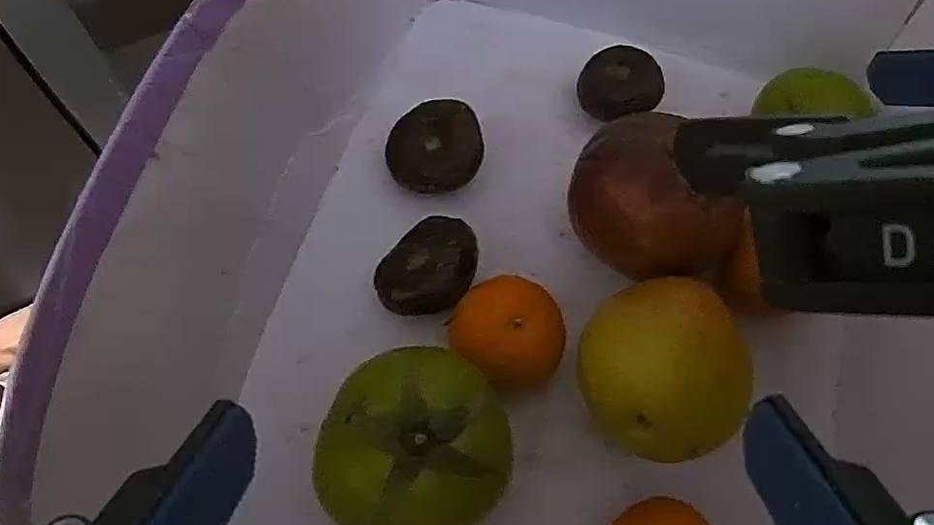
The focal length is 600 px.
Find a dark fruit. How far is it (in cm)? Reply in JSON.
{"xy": [436, 141], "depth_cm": 24.1}
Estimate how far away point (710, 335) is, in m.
0.18
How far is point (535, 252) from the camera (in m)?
0.25
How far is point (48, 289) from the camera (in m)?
0.12
